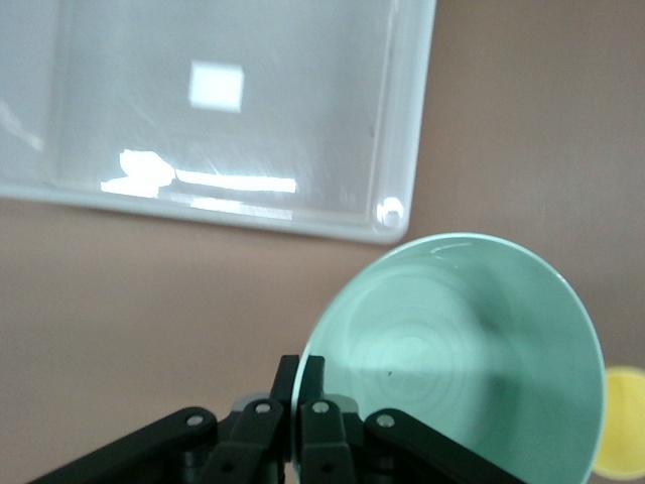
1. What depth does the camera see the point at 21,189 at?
Approx. 32.6 centimetres
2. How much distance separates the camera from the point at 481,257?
Approx. 16.4 centimetres
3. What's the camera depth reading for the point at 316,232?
Approx. 34.3 centimetres
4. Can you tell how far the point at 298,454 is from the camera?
Approx. 11.8 centimetres
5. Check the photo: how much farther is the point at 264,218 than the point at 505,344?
Approx. 16.5 centimetres
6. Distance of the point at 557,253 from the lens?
Approx. 34.9 centimetres
